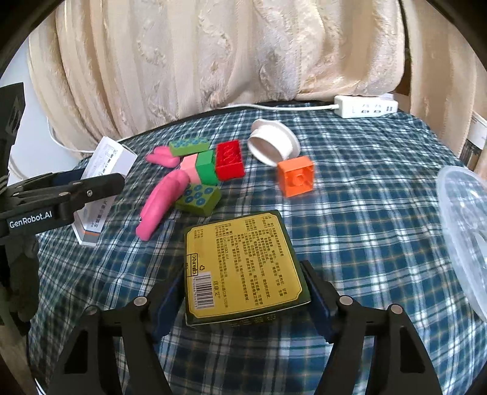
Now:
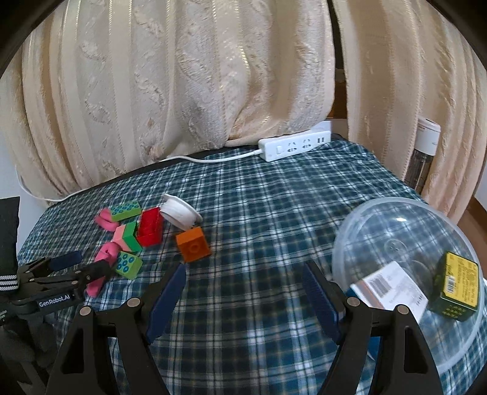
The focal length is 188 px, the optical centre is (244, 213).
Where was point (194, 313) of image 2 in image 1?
[305, 255]
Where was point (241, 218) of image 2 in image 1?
[336, 160]
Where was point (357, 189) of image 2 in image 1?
[430, 157]
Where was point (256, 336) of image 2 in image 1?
[380, 283]
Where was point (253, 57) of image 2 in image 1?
[326, 19]
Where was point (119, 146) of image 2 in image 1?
[173, 90]
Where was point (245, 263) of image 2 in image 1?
[355, 202]
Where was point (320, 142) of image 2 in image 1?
[388, 110]
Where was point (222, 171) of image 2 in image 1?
[298, 119]
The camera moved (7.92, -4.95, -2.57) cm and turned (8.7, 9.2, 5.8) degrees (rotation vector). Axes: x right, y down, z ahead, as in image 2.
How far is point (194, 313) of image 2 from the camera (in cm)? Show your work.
Match in image 1: (305, 255)
Lens distortion: too large to triangulate
Estimated depth ≈ 16.3 cm
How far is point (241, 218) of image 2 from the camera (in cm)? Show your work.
Match in image 1: (336, 160)
Lens distortion: too large to triangulate
Estimated depth ≈ 26.2 cm
